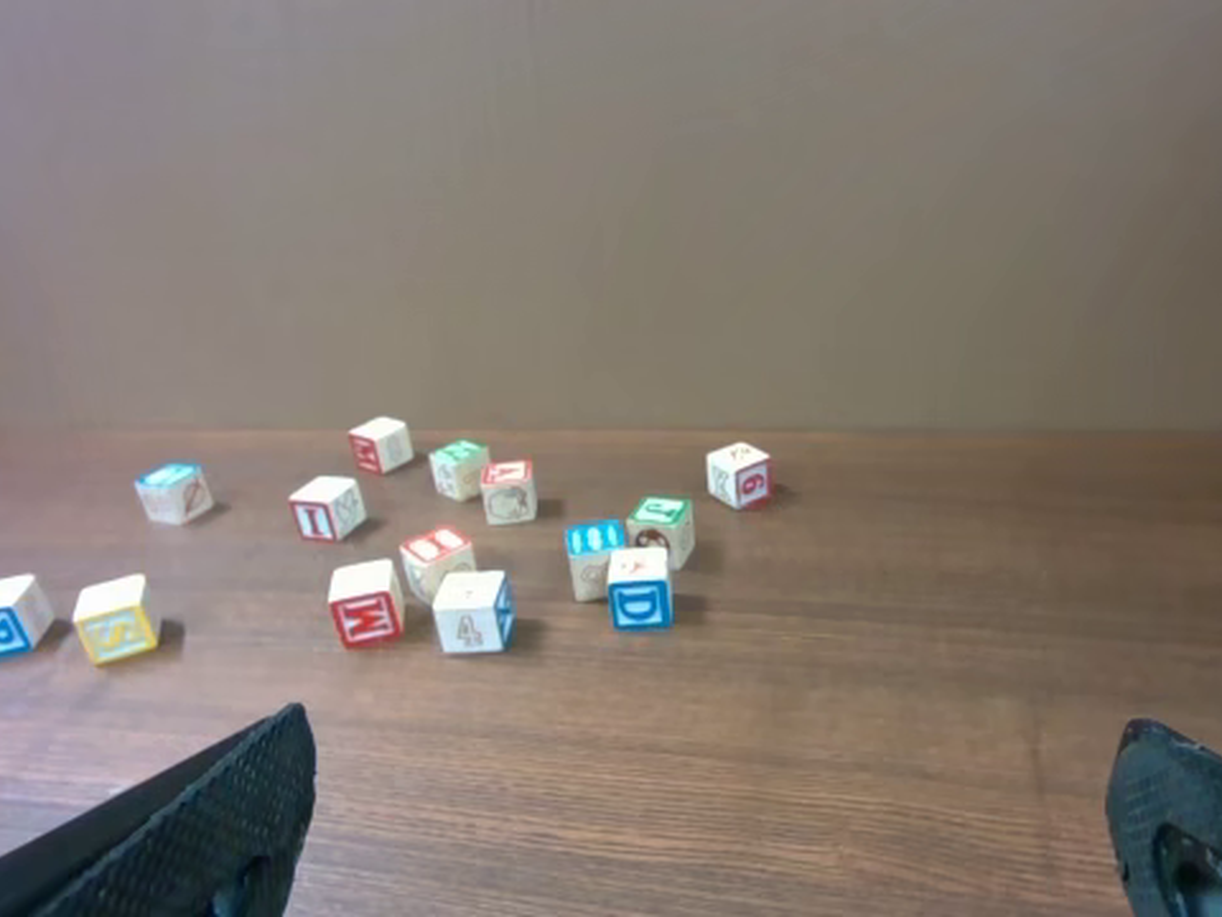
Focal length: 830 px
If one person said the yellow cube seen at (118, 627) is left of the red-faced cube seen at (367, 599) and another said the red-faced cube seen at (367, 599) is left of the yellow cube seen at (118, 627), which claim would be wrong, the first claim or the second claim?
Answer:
The second claim
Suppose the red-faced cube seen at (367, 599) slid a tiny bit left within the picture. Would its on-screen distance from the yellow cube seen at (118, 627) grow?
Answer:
No
